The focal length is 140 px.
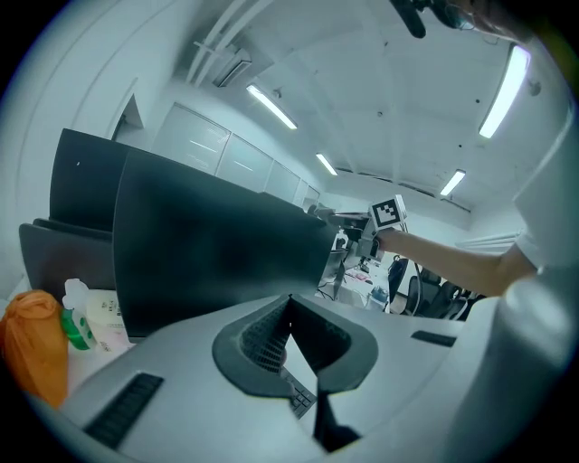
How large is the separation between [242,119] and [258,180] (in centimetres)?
137.1

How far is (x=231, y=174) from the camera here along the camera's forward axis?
256.8 centimetres

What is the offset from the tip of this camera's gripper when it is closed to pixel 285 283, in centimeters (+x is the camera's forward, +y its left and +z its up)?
(23.8, 1.6, -9.2)

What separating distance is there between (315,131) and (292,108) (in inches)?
37.46

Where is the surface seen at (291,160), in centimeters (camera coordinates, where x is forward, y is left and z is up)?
(361.5, -9.7, 193.0)

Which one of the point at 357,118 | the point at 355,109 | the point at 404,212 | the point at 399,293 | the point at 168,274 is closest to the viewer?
the point at 168,274

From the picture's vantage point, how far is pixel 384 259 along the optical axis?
380.0cm

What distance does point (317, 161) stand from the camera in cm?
444.1

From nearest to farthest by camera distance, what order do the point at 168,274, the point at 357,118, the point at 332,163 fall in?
1. the point at 168,274
2. the point at 357,118
3. the point at 332,163

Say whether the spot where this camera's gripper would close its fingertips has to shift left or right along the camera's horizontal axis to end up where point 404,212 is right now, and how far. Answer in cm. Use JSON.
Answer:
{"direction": "right", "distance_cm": 27.1}

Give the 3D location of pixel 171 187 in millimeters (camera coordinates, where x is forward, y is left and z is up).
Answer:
(146, 156, 55)

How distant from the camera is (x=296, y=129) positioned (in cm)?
333.7

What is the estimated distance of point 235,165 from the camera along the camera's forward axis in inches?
101.23

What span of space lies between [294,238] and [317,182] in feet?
16.328

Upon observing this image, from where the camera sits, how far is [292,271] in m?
0.355

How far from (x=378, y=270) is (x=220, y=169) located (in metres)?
3.537

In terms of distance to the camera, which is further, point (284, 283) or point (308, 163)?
point (308, 163)

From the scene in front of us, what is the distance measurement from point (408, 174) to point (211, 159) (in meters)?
5.292

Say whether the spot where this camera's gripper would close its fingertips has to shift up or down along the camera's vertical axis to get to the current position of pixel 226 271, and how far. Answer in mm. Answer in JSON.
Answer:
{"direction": "down", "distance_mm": 25}

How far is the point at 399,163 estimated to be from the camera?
289.3 cm

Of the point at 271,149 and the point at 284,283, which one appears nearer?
the point at 284,283

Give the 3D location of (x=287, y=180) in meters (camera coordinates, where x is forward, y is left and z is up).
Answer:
(3.738, 0.031, 1.373)

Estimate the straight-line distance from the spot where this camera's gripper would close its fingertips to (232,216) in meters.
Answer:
0.163

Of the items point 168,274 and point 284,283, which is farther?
point 284,283

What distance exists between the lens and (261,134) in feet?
8.862

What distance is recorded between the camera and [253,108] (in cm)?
234.3

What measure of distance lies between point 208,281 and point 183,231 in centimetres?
9.8
